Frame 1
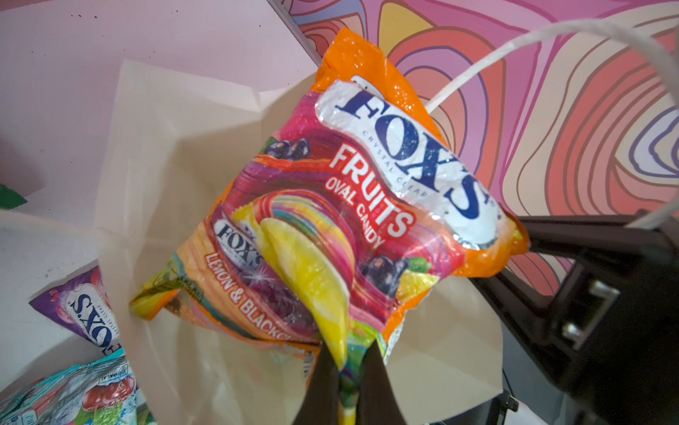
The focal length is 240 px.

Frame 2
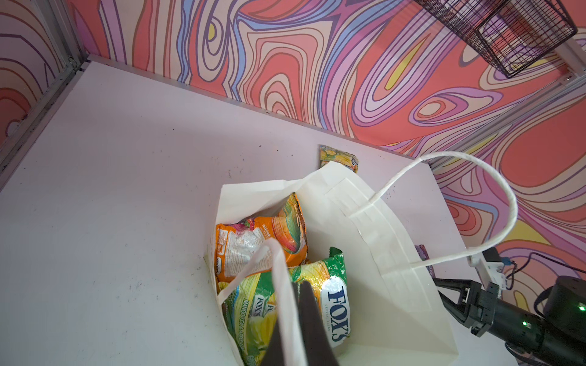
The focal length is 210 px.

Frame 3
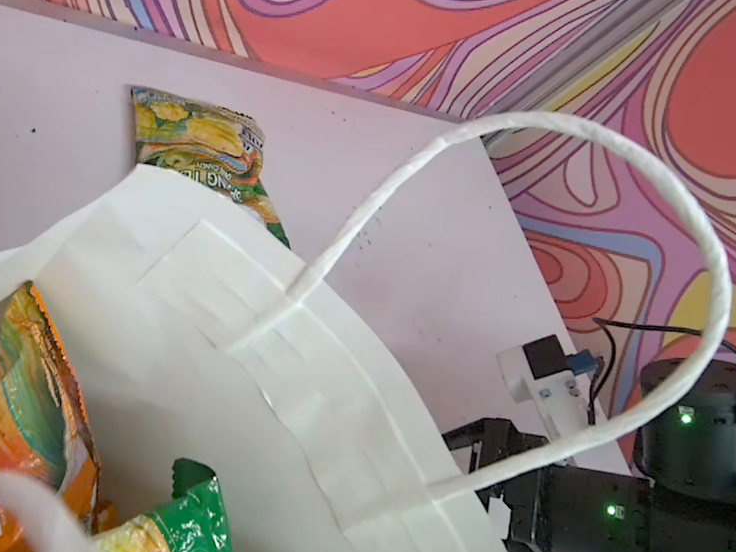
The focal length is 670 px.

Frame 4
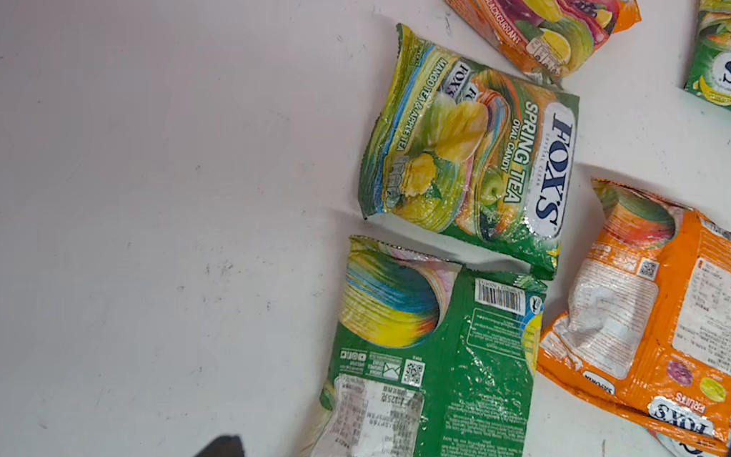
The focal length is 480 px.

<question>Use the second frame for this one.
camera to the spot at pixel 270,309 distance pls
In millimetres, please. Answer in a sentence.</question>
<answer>The estimated depth of the spot at pixel 270,309 from the camera is 75 millimeters.</answer>
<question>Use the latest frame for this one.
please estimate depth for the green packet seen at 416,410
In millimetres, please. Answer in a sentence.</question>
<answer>Along the camera's viewing axis, the green packet seen at 416,410 is 272 millimeters out.</answer>
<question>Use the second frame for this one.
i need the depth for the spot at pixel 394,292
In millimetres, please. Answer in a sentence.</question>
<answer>The z-distance from the camera to the spot at pixel 394,292 is 226 millimeters.</answer>
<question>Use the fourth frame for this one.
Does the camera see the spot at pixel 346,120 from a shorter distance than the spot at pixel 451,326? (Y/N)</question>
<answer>N.</answer>
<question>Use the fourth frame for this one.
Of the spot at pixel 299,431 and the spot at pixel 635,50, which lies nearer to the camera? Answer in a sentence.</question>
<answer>In the comparison between the spot at pixel 299,431 and the spot at pixel 635,50, the closer to the camera is the spot at pixel 299,431.</answer>
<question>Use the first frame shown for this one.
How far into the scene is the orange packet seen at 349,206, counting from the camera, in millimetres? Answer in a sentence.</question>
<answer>From where the picture was taken, the orange packet seen at 349,206 is about 85 millimeters away.</answer>
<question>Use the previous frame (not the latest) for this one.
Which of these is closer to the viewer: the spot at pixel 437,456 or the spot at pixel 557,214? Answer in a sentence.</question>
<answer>Between the spot at pixel 557,214 and the spot at pixel 437,456, the nearer to the camera turns out to be the spot at pixel 437,456.</answer>
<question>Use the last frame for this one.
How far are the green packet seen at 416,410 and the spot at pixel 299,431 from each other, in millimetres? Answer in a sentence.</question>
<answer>Measured point to point, the green packet seen at 416,410 and the spot at pixel 299,431 are 71 millimeters apart.</answer>
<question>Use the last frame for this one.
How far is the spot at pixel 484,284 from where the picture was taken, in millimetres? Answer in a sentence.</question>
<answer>The camera sees the spot at pixel 484,284 at a depth of 302 millimeters.</answer>
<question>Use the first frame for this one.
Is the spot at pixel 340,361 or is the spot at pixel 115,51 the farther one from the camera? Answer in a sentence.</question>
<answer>Out of the spot at pixel 340,361 and the spot at pixel 115,51, the one further from the camera is the spot at pixel 115,51.</answer>
